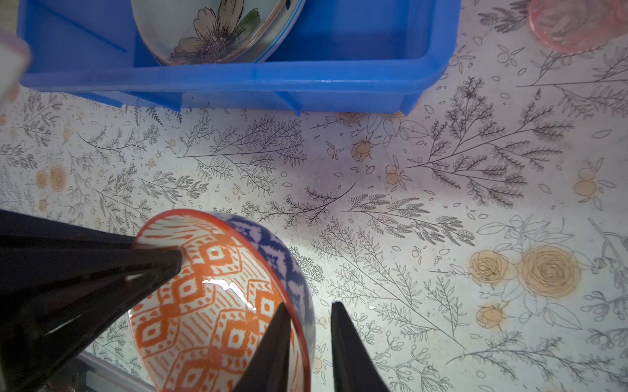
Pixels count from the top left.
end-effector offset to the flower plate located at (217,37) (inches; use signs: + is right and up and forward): (-3.4, 4.5, 7.5)
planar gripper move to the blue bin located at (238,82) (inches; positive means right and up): (-1.7, 3.2)
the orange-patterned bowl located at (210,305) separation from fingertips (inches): 3.6
